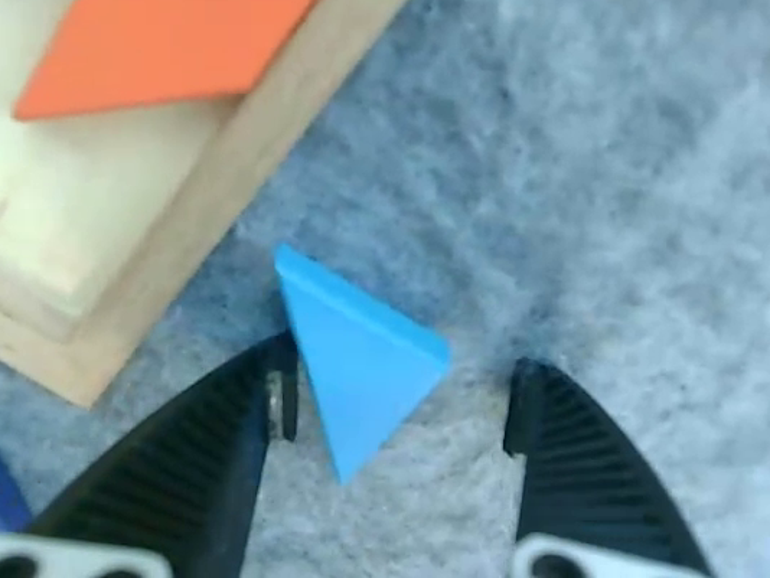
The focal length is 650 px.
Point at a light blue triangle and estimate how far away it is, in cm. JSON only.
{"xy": [359, 359], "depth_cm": 10.3}
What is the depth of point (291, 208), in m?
0.104
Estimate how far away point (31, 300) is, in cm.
10.8
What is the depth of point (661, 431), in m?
0.119
